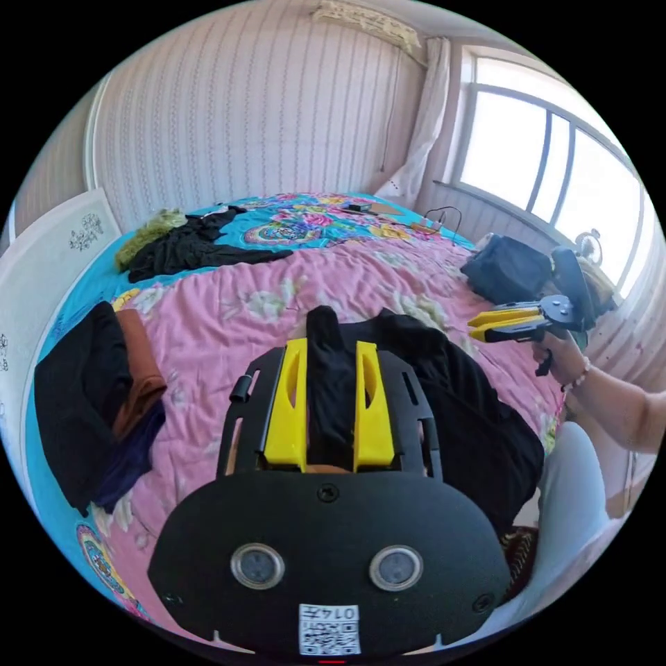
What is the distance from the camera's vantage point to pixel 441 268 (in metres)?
0.728

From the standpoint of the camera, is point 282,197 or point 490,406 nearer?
point 490,406

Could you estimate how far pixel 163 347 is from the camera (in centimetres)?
33.2

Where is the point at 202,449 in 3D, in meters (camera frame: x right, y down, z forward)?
(-0.205, 0.171, 0.234)

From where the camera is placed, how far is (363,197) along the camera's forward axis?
1.616 meters

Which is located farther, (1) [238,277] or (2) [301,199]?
(2) [301,199]

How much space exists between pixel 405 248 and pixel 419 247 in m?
0.117

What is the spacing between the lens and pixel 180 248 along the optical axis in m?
0.606

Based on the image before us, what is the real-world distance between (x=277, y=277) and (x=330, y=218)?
2.399ft

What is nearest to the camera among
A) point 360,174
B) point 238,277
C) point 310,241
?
point 238,277

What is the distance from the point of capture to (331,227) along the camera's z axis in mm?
907

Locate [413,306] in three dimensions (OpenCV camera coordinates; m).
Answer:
(0.229, -0.096, 0.534)

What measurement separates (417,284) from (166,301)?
30.66 inches

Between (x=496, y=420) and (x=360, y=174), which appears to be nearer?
(x=496, y=420)

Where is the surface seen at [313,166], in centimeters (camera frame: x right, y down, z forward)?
(-20.6, -166.6, 143.1)

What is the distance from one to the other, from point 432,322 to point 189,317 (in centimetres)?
63.1

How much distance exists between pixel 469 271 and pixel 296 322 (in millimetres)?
710

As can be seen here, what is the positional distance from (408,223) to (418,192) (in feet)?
3.933

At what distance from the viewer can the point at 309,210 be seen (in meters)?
1.097

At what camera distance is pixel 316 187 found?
1.614 metres

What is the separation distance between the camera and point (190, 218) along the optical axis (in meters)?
0.892

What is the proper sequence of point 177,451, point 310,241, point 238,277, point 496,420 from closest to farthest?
point 177,451 → point 496,420 → point 238,277 → point 310,241

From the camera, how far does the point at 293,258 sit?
619 millimetres
